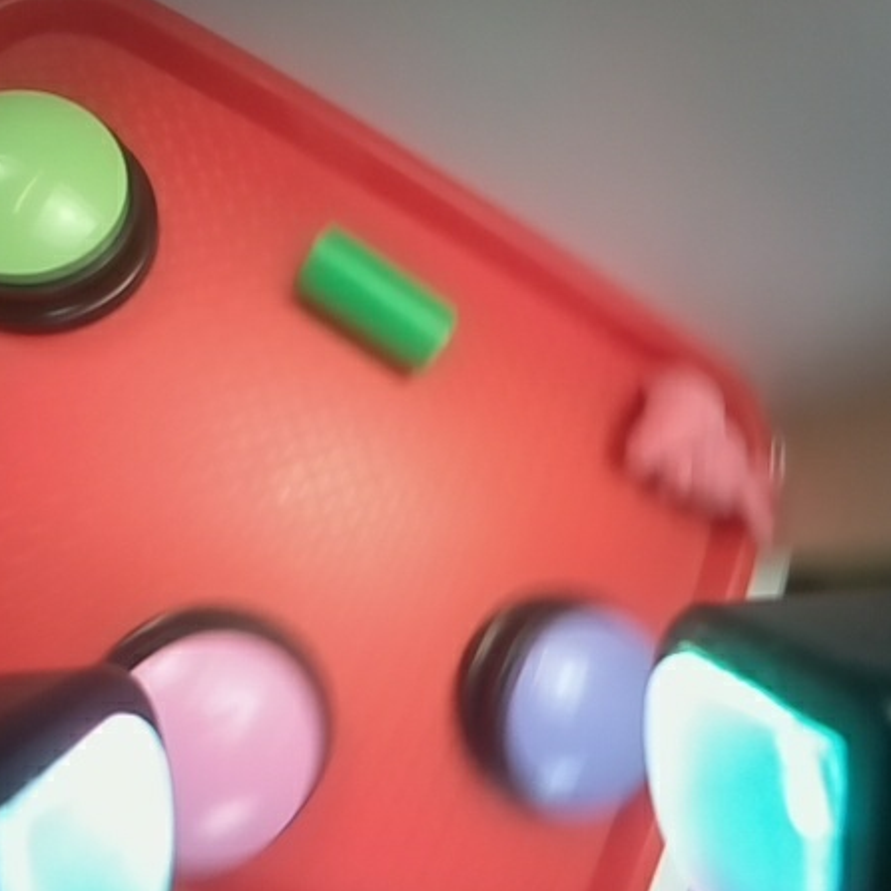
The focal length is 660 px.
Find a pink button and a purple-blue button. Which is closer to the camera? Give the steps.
Pink button: at (238, 706), depth ≈ 21.0 cm
Purple-blue button: at (557, 672), depth ≈ 25.0 cm
Depths: 21.0 < 25.0
Closer to the camera: pink button
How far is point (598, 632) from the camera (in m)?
0.257
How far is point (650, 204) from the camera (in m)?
0.264
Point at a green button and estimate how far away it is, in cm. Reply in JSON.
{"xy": [20, 174], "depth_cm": 21.3}
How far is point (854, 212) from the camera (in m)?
0.229
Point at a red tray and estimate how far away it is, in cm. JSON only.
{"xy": [198, 447], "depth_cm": 24.7}
